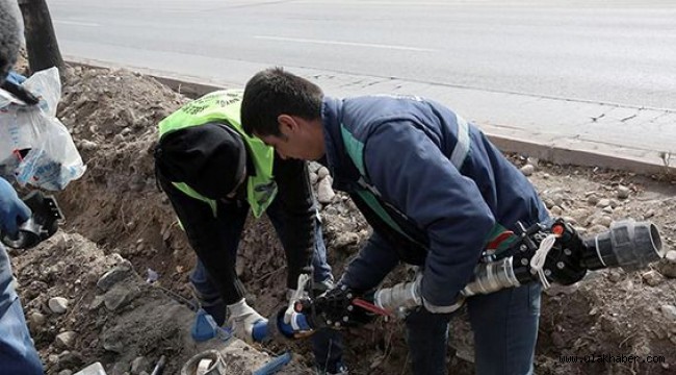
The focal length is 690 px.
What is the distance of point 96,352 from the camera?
373cm

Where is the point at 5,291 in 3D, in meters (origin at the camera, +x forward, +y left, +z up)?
(2.46, 1.18, -0.37)

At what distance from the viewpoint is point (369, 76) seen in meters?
7.89

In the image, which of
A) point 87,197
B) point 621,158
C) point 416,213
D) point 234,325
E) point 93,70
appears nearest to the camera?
point 416,213

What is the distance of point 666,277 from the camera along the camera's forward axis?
312cm

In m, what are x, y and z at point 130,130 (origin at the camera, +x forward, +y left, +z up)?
(5.39, 1.61, 0.44)

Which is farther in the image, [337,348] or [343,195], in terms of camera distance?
[343,195]

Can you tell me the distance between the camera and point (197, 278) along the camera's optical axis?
3.46 m

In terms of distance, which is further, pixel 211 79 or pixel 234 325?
pixel 211 79

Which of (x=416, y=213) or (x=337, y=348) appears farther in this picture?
(x=337, y=348)

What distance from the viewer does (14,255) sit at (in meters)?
4.71

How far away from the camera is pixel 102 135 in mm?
5512

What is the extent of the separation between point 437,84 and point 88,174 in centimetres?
365

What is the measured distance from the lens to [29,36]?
22.1 ft

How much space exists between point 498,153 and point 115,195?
3.50 meters

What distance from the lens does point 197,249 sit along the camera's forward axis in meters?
3.05

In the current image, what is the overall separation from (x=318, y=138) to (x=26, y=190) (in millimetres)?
3742

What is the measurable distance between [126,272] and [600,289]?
264 centimetres

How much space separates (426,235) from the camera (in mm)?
2367

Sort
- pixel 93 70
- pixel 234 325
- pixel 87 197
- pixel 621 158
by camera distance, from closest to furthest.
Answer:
pixel 234 325, pixel 621 158, pixel 87 197, pixel 93 70

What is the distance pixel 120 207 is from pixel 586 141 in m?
3.26

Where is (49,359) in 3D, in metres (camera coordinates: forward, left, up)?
(3.74, 1.55, -0.93)

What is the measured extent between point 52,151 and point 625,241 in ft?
9.18
